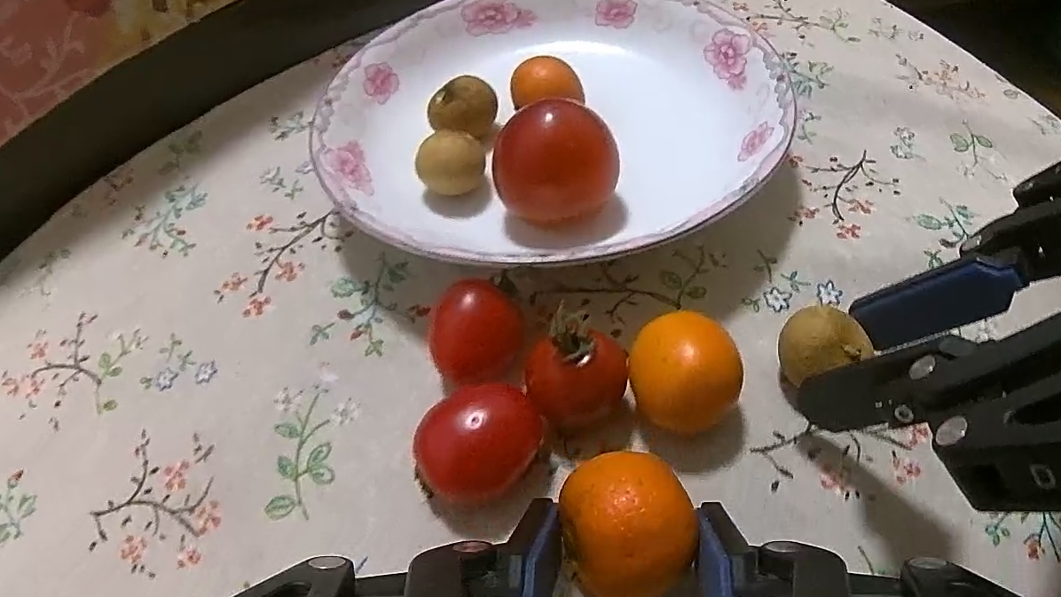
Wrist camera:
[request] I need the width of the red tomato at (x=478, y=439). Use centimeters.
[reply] approximately 3.3 centimeters
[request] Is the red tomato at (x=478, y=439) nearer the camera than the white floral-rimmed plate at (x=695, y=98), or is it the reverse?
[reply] the red tomato
